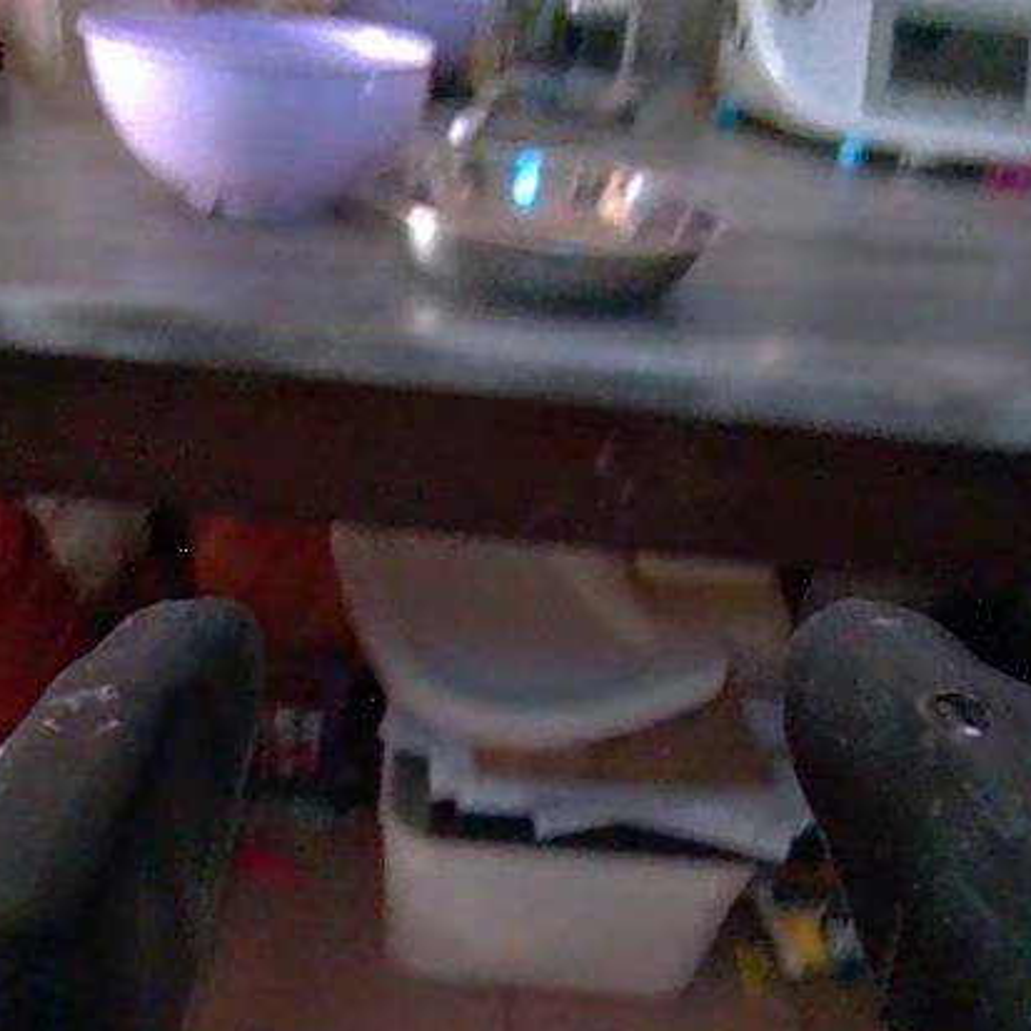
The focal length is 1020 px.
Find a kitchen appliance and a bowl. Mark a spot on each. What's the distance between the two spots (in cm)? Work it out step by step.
Kitchen appliance: pixel (944, 81), depth ≈ 62.6 cm
Bowl: pixel (263, 113), depth ≈ 36.2 cm
Difference in the image plane ≈ 39.9 cm
Depth difference = 62.6 - 36.2 = 26.4 cm
Total distance = √(difference in the image plane² + depth difference²) = √(39.9² + 26.4²) = 47.8 cm
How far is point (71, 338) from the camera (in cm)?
31.9
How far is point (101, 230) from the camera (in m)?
0.376
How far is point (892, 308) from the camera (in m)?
0.406
